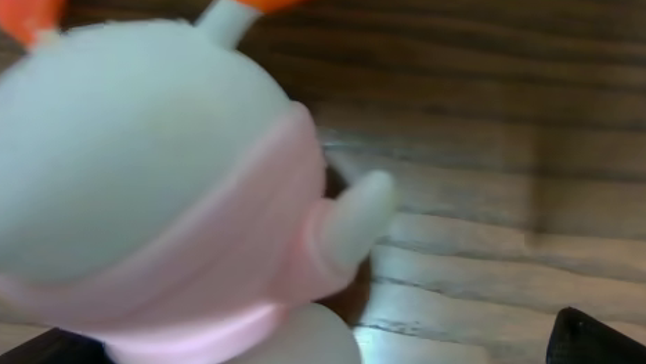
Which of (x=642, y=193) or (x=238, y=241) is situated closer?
(x=238, y=241)

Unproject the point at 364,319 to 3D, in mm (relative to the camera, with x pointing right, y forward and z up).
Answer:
(11, 122, -37)

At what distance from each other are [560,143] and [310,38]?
62mm

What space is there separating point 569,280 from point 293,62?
91 mm

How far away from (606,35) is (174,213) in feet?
0.302

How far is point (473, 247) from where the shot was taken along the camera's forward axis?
113 mm

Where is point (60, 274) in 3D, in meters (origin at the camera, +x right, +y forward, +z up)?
(-0.036, 0.061, -0.013)

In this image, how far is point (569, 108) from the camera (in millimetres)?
98

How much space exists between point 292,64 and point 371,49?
17 millimetres

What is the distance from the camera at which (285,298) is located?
78mm

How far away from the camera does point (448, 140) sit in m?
0.101

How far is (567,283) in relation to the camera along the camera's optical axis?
11.9 centimetres

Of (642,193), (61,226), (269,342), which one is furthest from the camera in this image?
(642,193)

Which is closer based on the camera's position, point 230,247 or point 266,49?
point 230,247

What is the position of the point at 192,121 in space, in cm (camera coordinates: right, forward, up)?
(-1.8, 6.3, 0.9)

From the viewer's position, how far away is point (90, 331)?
6.8cm

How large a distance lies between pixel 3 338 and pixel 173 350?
82 mm

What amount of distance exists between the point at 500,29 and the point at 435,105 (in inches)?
0.79

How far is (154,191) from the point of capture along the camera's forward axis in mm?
61

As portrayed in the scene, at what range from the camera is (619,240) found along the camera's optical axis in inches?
4.46

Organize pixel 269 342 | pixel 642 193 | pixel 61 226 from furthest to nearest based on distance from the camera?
pixel 642 193 → pixel 269 342 → pixel 61 226

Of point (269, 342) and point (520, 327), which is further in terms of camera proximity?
point (520, 327)

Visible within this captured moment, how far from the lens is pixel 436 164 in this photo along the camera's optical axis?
0.340 ft
